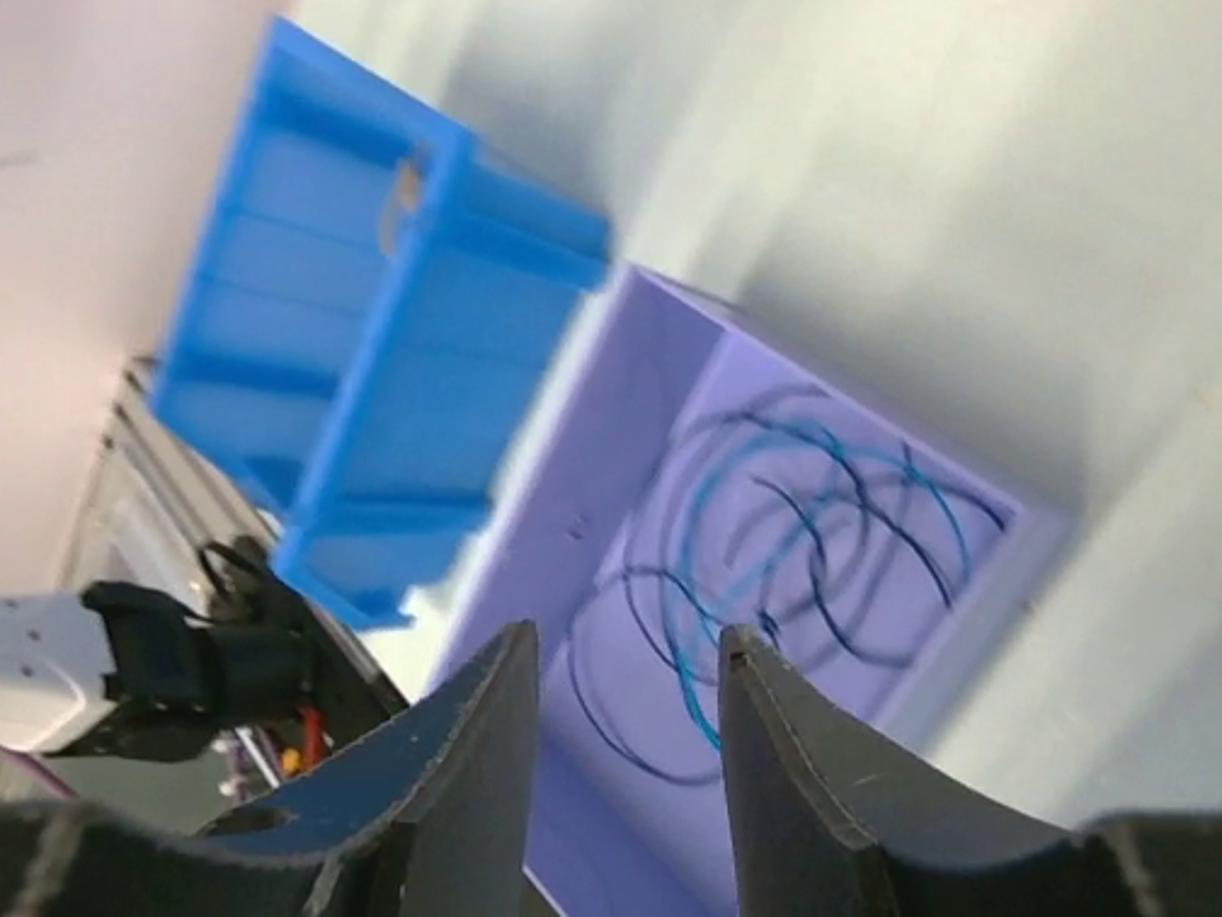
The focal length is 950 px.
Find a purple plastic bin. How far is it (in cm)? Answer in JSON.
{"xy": [697, 471], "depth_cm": 40.9}
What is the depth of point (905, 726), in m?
0.307
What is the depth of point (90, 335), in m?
0.695
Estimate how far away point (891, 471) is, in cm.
35.6
